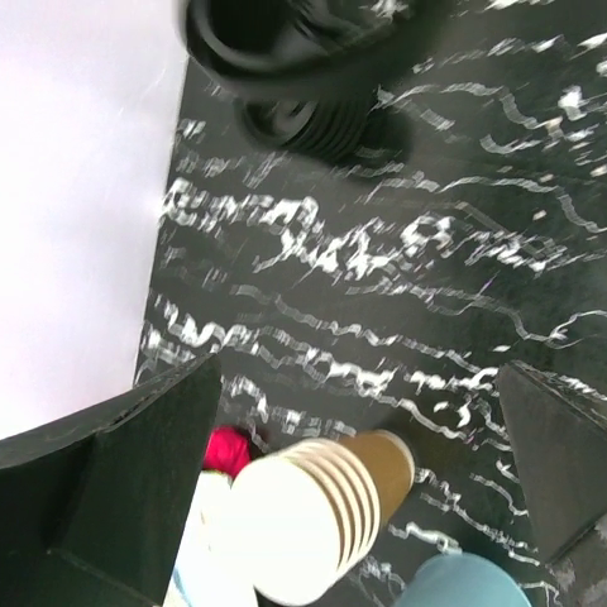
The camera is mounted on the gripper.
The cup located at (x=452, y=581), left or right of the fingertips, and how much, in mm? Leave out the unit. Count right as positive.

+66

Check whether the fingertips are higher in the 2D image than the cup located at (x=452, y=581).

yes

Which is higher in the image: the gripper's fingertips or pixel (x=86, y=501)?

the gripper's fingertips

